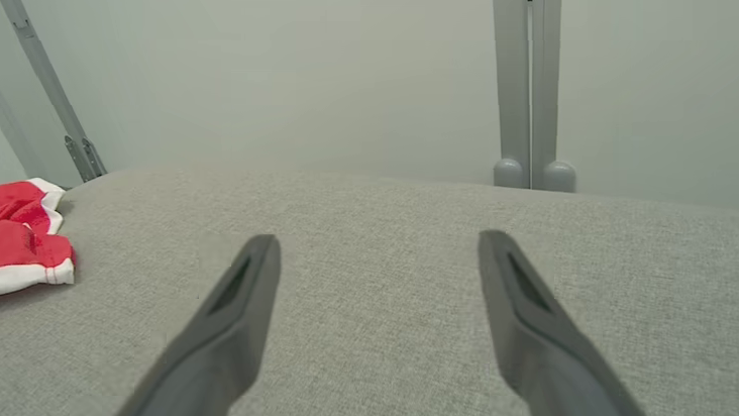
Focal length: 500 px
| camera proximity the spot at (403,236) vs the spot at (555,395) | spot at (555,395) |
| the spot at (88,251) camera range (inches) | 15.5 |
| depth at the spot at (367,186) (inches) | 16.8 |
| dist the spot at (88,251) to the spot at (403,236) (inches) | 10.1 |
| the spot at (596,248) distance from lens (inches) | 11.6 |
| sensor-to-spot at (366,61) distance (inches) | 28.1 |
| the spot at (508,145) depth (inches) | 26.9 |
